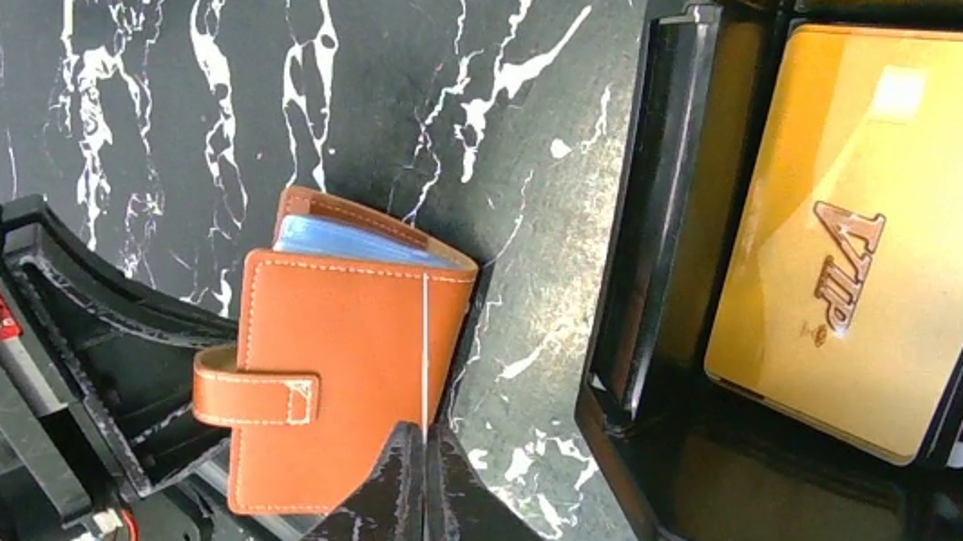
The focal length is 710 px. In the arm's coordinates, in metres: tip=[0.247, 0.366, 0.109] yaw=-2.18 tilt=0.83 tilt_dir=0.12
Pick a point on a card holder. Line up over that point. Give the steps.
Card holder: pixel (323, 371)
Going straight down, the gripper lands at: (609, 344)
Gap right in the image ≈ -0.081 m
Gap up in the image ≈ -0.013 m
Image right, in the arm's axes = (cos(yaw), sin(yaw)) = (cos(-2.18), sin(-2.18)) = (-0.572, -0.820)
Image up, in the arm's axes = (-sin(yaw), cos(yaw)) = (0.820, -0.572)
Move = gap right × image right + gap up × image up = -0.081 × (-0.572, -0.820) + (-0.013) × (0.820, -0.572) = (0.036, 0.074) m
Goal = tip + move = (0.247, 0.366) + (0.036, 0.074) = (0.283, 0.440) m
Length of the move = √(0.036² + 0.074²) = 0.082 m
Lined up before the move (within 0.02 m)? 0.082 ≥ 0.02, so no
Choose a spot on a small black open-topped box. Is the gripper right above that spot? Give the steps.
Small black open-topped box: pixel (715, 467)
Going straight down, the gripper lands at: (609, 344)
Gap right in the image ≈ 0.046 m
Gap up in the image ≈ -0.013 m
Image right, in the arm's axes = (cos(yaw), sin(yaw)) = (cos(-2.18), sin(-2.18)) = (-0.572, -0.820)
Image up, in the arm's axes = (-sin(yaw), cos(yaw)) = (0.820, -0.572)
Move = gap right × image right + gap up × image up = 0.046 × (-0.572, -0.820) + (-0.013) × (0.820, -0.572) = (-0.037, -0.030) m
Goal = tip + move = (0.247, 0.366) + (-0.037, -0.030) = (0.210, 0.336) m
Length of the move = √((-0.037)² + (-0.030)²) = 0.048 m
Lined up (within 0.02 m)? 0.048 ≥ 0.02, so no
